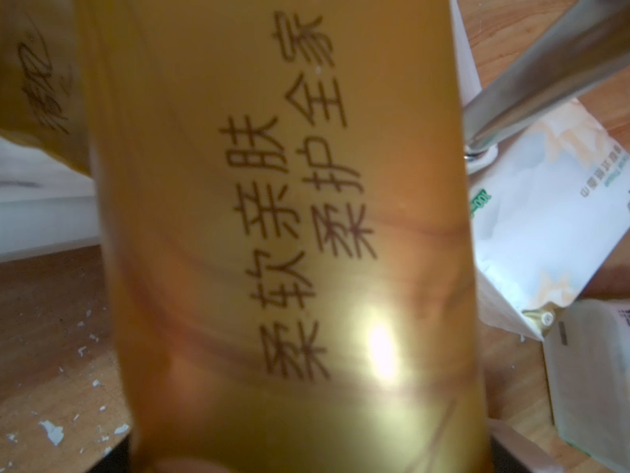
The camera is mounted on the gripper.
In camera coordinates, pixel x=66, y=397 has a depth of 7.0 inches.
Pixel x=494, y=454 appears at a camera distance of 2.4 inches.
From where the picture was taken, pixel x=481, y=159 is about 6.2 inches away.
